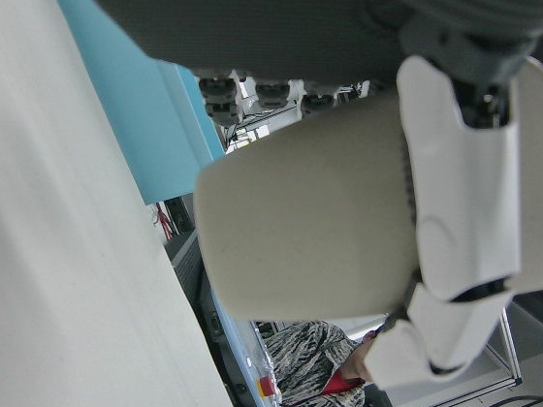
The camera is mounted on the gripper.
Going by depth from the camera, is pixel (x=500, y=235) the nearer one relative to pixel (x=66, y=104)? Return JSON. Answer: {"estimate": true}
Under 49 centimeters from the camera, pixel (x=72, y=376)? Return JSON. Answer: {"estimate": true}
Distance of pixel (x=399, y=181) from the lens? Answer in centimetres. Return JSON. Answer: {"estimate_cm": 10.0}
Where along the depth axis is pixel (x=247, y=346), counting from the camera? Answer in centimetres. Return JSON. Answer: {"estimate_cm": 70.8}
